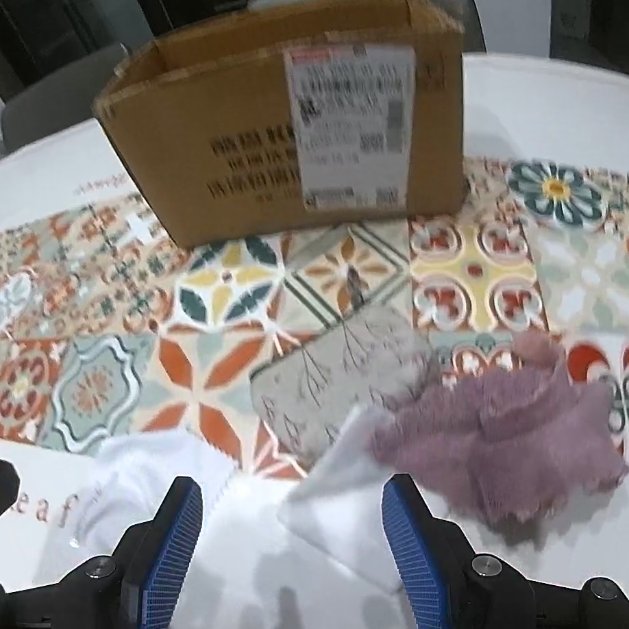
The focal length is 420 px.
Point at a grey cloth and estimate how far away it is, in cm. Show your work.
Position in the image: (326, 381)
Edge pixels: (268, 427), (418, 334)
Span in pixels = √((418 - 268)² + (427 - 334)²) = 176 px
Real span ≈ 9.9 cm
Depth = focal length · real span / span in pixels = 420 · 9.9 / 176 = 23.6 cm
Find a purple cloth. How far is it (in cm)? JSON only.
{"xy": [497, 442], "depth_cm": 17.2}
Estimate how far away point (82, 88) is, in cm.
58.8
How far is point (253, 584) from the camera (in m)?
0.203
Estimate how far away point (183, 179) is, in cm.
26.7
